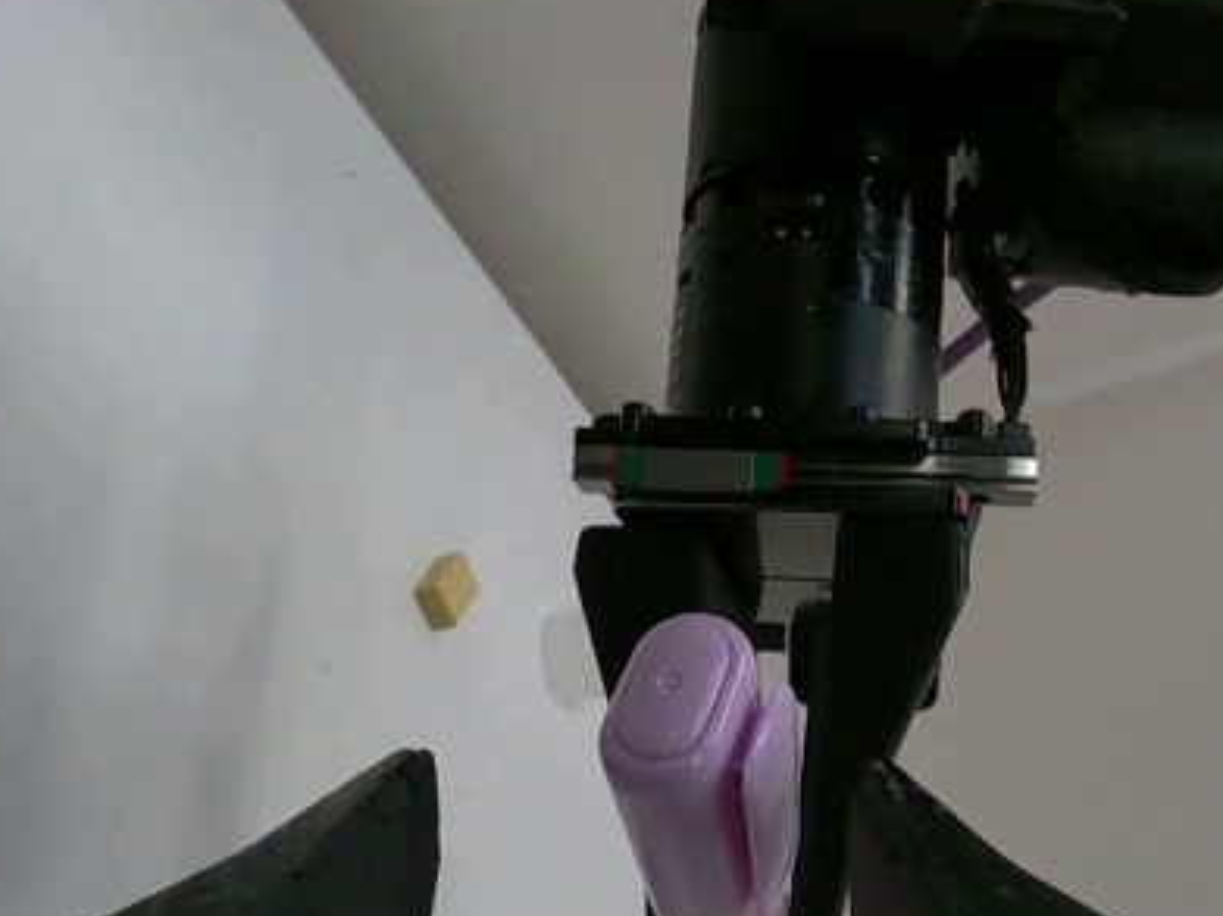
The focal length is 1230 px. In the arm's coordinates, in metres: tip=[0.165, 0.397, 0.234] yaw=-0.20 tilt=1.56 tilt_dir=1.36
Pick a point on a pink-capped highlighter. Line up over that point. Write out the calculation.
Pink-capped highlighter: at (702, 758)
Going straight down, the gripper lands at: (636, 779)
Error right in the image: about -0.012 m, after correcting for the viewing angle (in raw pixels, the point is right of the landing spot)
Error up in the image: about -0.007 m
Image right, in the arm's axes = (cos(yaw), sin(yaw)) = (cos(-0.20), sin(-0.20)) = (0.980, -0.199)
Image up, in the arm's axes = (-sin(yaw), cos(yaw)) = (0.199, 0.980)
Move = error right * image right + error up * image up = -0.012 * (0.980, -0.199) + (-0.007) * (0.199, 0.980) = (-0.013, -0.004) m
New position = tip + move = (0.165, 0.397) + (-0.013, -0.004) = (0.152, 0.393) m
Distance to move = sqrt((-0.013)^2 + (-0.004)^2) = 0.014 m
Lined up before the move (within 0.02 m)? 0.014 < 0.02, so yes
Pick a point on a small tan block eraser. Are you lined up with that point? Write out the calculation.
Small tan block eraser: at (445, 592)
Going straight down, the gripper lands at: (636, 779)
Error right in the image: about 0.228 m, after correcting for the viewing angle (in raw pixels, the point is left of the landing spot)
Error up in the image: about 0.278 m
Image right, in the arm's axes = (cos(yaw), sin(yaw)) = (cos(-0.20), sin(-0.20)) = (0.980, -0.199)
Image up, in the arm's axes = (-sin(yaw), cos(yaw)) = (0.199, 0.980)
Move = error right * image right + error up * image up = 0.228 * (0.980, -0.199) + 0.278 * (0.199, 0.980) = (0.279, 0.227) m
New position = tip + move = (0.165, 0.397) + (0.279, 0.227) = (0.444, 0.624) m
Distance to move = sqrt(0.279^2 + 0.227^2) = 0.360 m
Lined up (within 0.02 m)? 0.360 >= 0.02, so no
